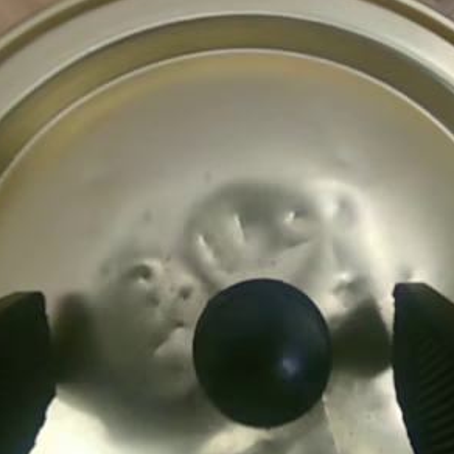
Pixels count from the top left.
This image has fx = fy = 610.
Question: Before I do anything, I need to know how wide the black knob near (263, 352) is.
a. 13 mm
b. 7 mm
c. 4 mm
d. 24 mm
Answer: d

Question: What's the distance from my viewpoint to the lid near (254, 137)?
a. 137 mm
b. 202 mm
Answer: a

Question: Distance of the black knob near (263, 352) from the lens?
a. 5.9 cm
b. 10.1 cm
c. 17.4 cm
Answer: b

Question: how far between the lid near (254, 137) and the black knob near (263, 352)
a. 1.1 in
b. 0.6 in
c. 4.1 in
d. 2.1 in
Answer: d

